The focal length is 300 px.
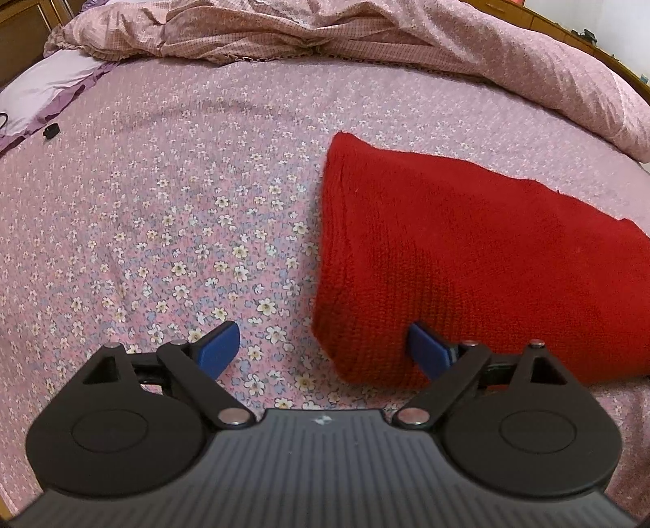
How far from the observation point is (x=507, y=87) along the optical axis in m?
0.495

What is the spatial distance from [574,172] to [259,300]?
50.6 centimetres

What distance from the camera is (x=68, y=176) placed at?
25.3 centimetres

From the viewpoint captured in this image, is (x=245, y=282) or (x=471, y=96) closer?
(x=245, y=282)

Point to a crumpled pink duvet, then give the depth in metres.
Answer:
(366, 36), 0.445 metres

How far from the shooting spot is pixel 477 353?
8.8cm

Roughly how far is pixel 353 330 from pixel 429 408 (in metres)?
0.085

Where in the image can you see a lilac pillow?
(44, 85)

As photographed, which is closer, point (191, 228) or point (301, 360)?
point (301, 360)

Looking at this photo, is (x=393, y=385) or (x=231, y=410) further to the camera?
(x=393, y=385)

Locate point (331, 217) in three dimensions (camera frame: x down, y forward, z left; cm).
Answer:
(-2.3, 18.1, -0.4)

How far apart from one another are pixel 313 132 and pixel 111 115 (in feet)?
1.051

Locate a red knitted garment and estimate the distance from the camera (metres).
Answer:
(467, 260), 0.168 metres

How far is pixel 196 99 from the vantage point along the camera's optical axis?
0.362 m

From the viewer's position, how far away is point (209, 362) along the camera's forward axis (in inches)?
4.16

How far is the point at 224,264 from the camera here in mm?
206

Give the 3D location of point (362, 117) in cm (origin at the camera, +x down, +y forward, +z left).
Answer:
(-17.3, 35.4, -4.7)

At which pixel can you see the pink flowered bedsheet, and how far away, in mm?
[183, 203], 239 mm

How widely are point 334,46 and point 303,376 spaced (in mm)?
557

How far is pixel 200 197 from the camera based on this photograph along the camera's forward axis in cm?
24.4

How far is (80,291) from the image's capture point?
176 millimetres
